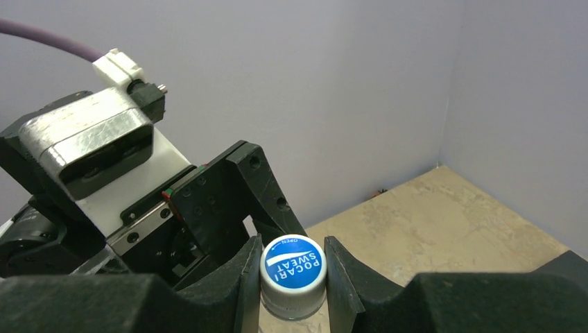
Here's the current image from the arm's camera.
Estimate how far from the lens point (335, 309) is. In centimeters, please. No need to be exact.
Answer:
Around 8 cm
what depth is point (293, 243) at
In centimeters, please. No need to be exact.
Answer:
Around 13 cm
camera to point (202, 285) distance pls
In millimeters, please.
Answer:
Around 72 mm
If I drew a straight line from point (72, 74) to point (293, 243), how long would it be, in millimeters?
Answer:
Around 498 mm
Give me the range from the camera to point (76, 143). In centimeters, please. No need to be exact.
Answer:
Around 12 cm
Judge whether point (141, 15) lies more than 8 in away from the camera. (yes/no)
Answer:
Yes
